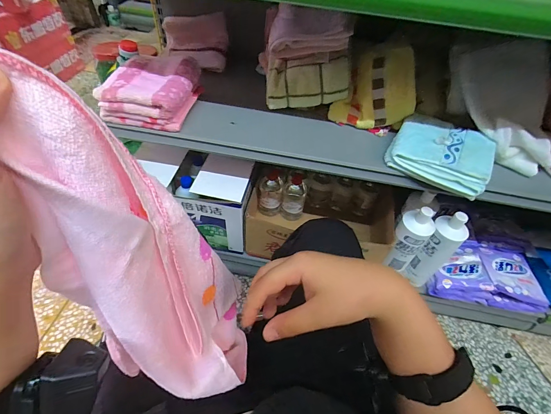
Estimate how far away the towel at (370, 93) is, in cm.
62.0
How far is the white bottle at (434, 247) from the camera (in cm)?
74.5
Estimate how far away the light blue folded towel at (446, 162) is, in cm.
58.6
